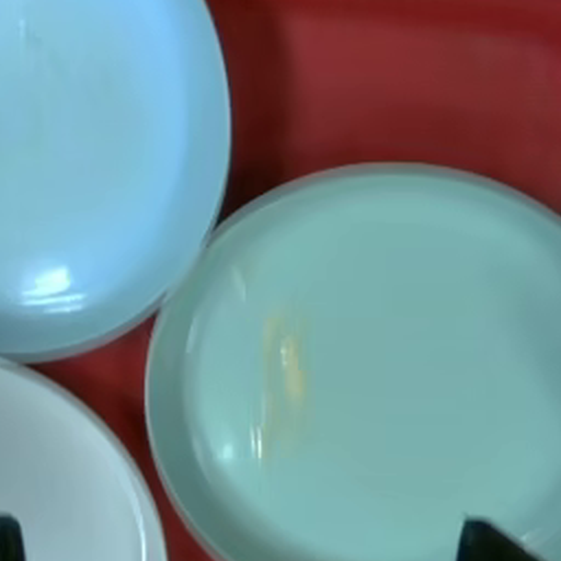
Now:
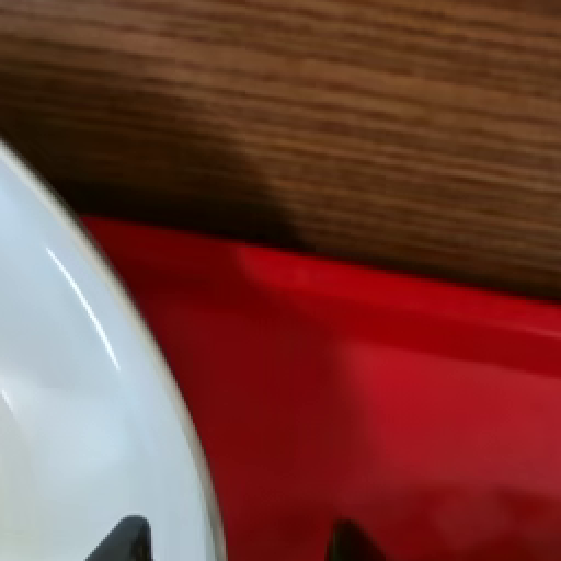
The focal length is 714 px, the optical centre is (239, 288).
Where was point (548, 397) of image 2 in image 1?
[390, 39]
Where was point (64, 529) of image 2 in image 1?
[158, 115]
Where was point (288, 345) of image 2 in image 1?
[260, 25]
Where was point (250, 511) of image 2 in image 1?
[249, 120]
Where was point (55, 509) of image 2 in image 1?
[153, 105]
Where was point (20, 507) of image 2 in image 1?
[136, 108]
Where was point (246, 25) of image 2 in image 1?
out of view
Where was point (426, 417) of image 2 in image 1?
[331, 57]
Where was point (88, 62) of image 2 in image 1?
out of view
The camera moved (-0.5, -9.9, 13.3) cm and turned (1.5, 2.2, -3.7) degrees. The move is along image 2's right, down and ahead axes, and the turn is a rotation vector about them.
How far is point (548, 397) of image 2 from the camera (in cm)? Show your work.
Match in image 1: (390, 39)
Lens distortion: small
With the camera's turn undone = (390, 39) rotated by (-1.5, -2.2, 3.7) degrees = (375, 71)
Disparity in y = 71 − 397 = -326 px
Pixels from centre = 71 − 288 = -217 px
Depth = (focal length × move down − pixels from centre × move ahead) / disparity = (714 × (-9.9) − (-217) × 13.3) / (-326) = (-7068.6 − (-2886.1)) / (-326) = -4182.5 / (-326) = 12.8 cm
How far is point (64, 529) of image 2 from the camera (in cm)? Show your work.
Match in image 1: (158, 115)
Lens distortion: small
With the camera's turn undone = (158, 115) rotated by (-1.5, -2.2, 3.7) degrees = (141, 128)
Disparity in y = 128 − 529 = -401 px
Pixels from centre = 128 − 288 = -160 px
Depth = (focal length × move down − pixels from centre × move ahead) / disparity = (714 × (-9.9) − (-160) × 13.3) / (-401) = (-7068.6 − (-2128)) / (-401) = -4940.6 / (-401) = 12.3 cm
